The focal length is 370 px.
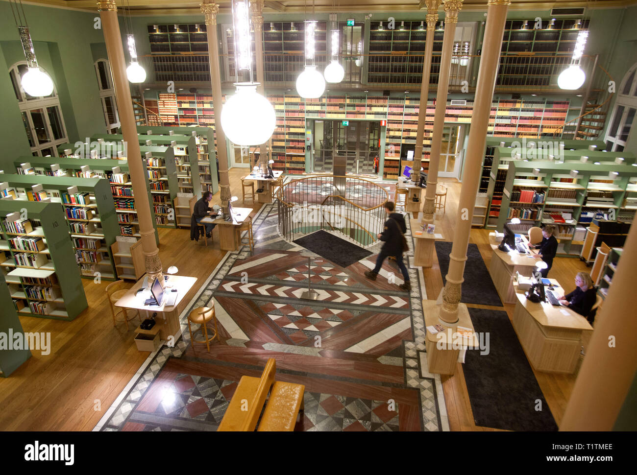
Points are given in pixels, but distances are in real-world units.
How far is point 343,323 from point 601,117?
11683 millimetres

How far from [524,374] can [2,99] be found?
13036 mm

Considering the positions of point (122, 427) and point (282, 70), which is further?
point (282, 70)

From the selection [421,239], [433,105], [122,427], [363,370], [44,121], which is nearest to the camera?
[122,427]

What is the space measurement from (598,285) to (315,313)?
5.29m

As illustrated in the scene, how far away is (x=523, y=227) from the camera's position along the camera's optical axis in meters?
9.23

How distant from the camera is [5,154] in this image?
9570 millimetres

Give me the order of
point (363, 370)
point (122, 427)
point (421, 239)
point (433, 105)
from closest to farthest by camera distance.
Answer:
1. point (122, 427)
2. point (363, 370)
3. point (421, 239)
4. point (433, 105)

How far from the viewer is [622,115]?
11016 millimetres

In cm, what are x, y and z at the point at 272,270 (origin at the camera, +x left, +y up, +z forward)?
(100, -70, 797)

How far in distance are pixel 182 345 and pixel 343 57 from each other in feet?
38.0

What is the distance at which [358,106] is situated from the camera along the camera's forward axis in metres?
13.7

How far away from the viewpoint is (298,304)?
22.5 ft

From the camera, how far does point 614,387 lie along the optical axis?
1286 mm

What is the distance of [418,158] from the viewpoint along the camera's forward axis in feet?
35.3

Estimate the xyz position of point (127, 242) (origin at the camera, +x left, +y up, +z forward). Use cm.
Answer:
(390, -11, 755)

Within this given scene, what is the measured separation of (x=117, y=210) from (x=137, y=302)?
396 centimetres

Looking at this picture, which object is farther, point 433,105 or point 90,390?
point 433,105

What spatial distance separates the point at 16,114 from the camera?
9875mm

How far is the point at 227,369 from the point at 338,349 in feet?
5.59

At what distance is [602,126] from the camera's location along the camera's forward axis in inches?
466

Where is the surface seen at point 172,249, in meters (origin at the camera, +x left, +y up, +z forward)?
(3.53, -0.30, 8.90)

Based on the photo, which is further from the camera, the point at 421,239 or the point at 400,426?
the point at 421,239
